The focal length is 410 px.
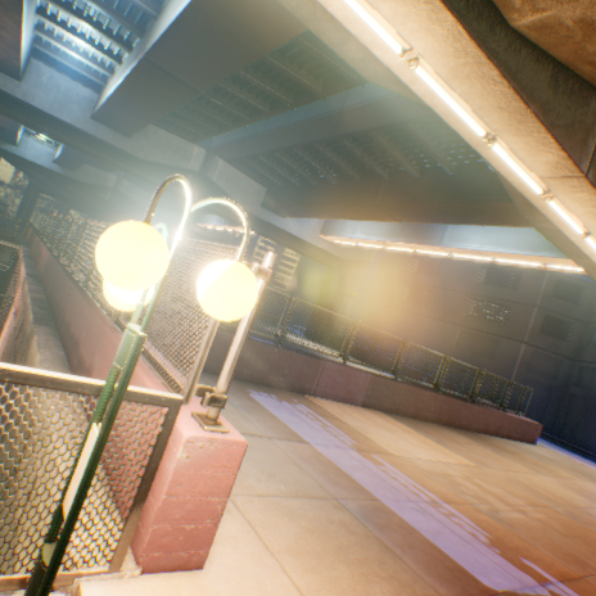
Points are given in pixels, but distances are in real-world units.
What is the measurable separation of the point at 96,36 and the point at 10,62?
15.2ft

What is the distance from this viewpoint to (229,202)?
6.27 feet

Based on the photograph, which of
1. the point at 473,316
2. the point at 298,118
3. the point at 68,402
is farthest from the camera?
the point at 473,316

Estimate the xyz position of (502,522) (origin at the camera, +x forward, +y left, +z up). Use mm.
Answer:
(6480, -3022, -3317)

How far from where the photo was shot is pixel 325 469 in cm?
576

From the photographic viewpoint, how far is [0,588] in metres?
2.15

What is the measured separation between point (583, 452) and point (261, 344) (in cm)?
2725

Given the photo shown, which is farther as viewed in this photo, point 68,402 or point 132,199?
point 132,199

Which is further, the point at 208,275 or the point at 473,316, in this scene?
the point at 473,316

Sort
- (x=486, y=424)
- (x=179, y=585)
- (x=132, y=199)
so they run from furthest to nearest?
1. (x=132, y=199)
2. (x=486, y=424)
3. (x=179, y=585)

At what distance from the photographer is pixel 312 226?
30.0 meters

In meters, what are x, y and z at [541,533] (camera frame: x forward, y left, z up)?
(6.65, -3.66, -3.55)

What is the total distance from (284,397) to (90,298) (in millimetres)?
4618

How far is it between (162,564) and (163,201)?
4652cm

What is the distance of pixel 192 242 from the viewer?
146 inches

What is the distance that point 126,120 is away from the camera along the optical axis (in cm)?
1900

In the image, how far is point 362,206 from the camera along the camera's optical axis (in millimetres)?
19796

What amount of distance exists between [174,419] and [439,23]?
599 centimetres

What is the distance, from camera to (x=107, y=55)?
51.9 ft

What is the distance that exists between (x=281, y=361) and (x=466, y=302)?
104ft

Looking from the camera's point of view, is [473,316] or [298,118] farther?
[473,316]

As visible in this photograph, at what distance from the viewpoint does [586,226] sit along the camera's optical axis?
33.8 ft

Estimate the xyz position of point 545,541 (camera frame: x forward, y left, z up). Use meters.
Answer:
(6.36, -3.55, -3.51)
